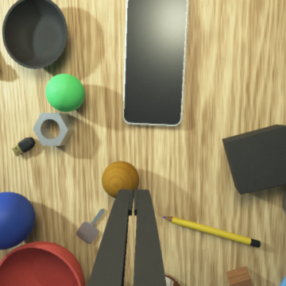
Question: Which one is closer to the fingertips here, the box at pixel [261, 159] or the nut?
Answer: the box

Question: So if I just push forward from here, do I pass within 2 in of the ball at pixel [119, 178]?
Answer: no

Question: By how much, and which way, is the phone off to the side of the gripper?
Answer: 0.6 in to the right

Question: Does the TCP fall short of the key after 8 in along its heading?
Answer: no

